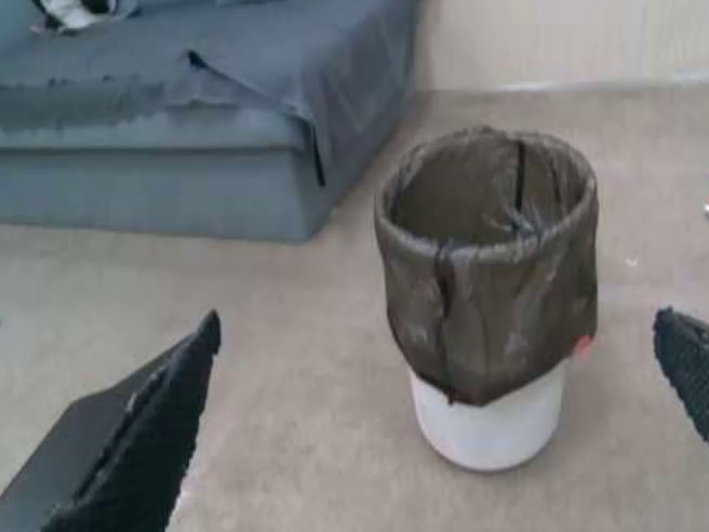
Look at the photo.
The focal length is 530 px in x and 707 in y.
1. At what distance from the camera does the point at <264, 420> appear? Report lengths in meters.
about 0.797 m
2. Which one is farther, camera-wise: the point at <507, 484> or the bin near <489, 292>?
the point at <507, 484>
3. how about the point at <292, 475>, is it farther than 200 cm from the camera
nope
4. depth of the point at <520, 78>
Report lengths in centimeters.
about 167.6 cm
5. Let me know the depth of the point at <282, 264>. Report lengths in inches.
about 45.0 in
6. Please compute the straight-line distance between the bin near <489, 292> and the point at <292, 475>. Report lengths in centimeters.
about 35.8 cm
